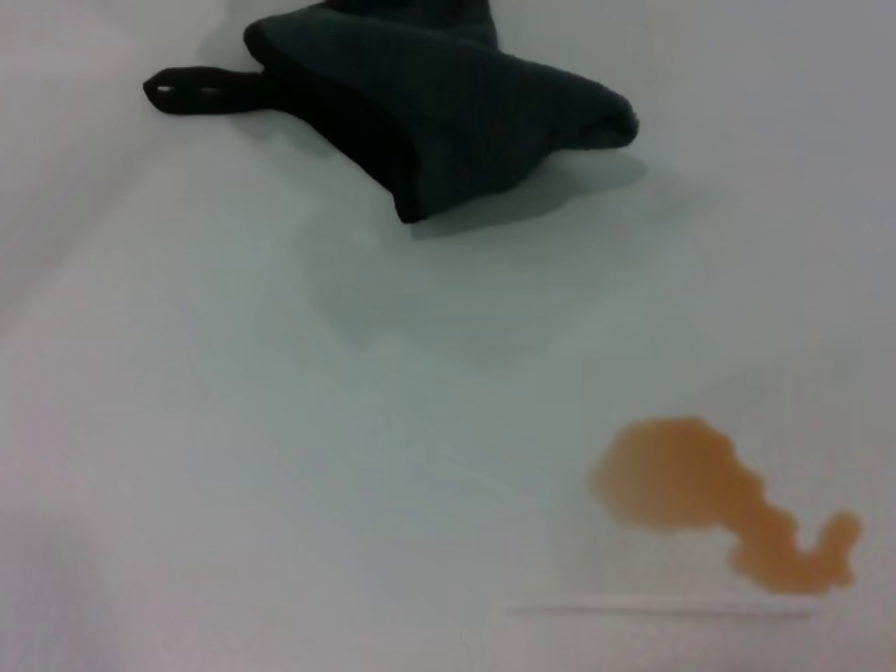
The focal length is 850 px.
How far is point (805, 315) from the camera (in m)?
0.260
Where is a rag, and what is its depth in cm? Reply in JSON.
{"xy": [448, 98], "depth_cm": 26.4}
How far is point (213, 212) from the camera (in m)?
0.282
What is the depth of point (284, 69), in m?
0.288
